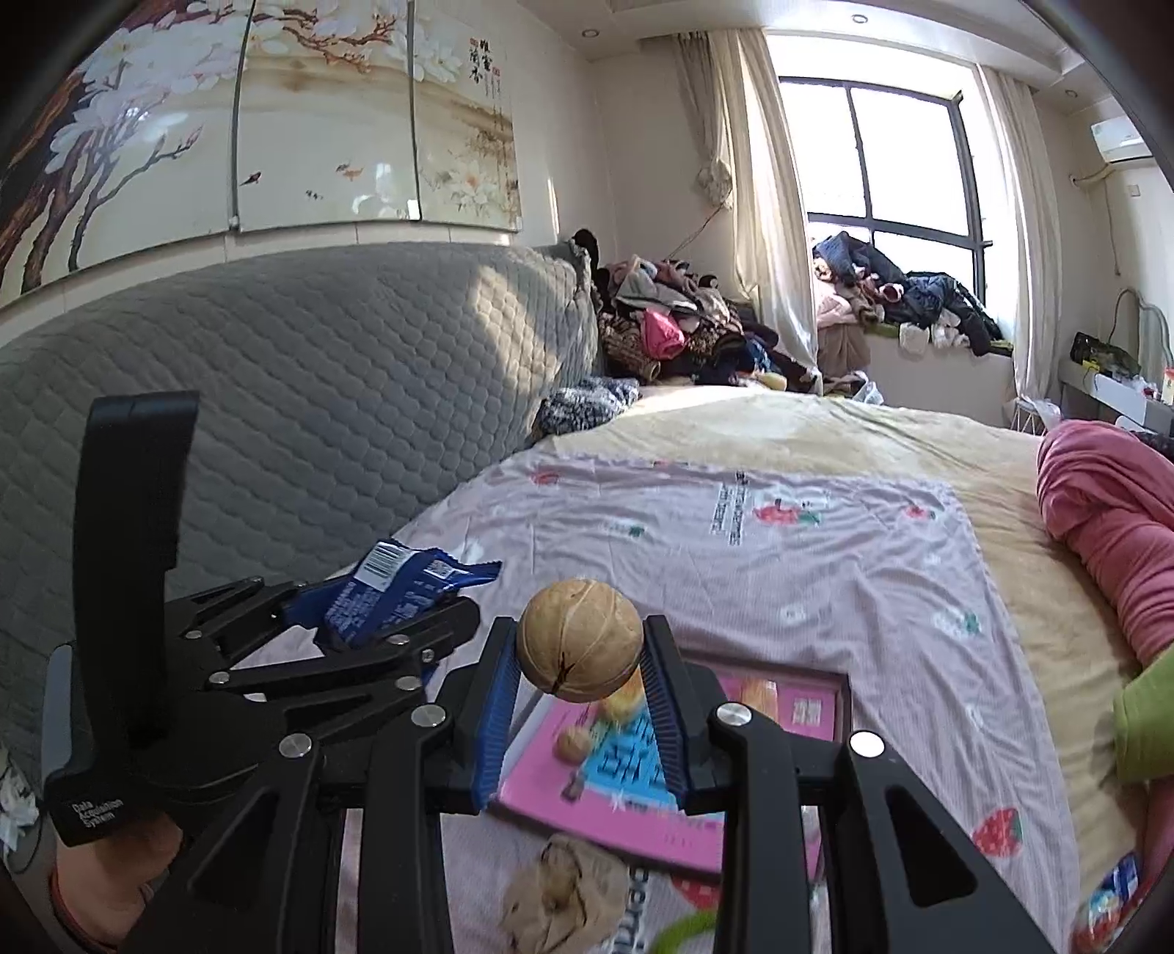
* **closer one (the packet, the pink box):** the packet
* **depth to the crumpled beige wrapper:** 235 mm
* **the round tan walnut breadth:** 32 mm
* **the round tan walnut depth:** 103 mm
* **true distance the pink box located at (649, 828) to the crumpled beige wrapper located at (564, 896):** 100 mm
